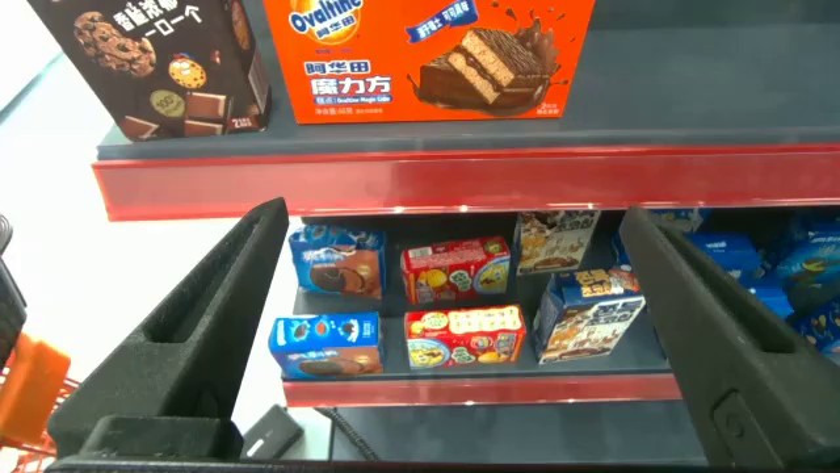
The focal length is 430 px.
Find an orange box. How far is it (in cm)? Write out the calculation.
Location: (420, 59)
Opposite edges: (282, 62), (578, 62)
Size in pixels = 578 - 282 = 296 px
Real size ≈ 14.4 cm
Depth = focal length · real size / size in pixels = 430 · 14.4 / 296 = 20.9 cm
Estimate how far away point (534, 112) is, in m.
0.236
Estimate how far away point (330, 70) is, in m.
0.208
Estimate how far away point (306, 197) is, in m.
0.246
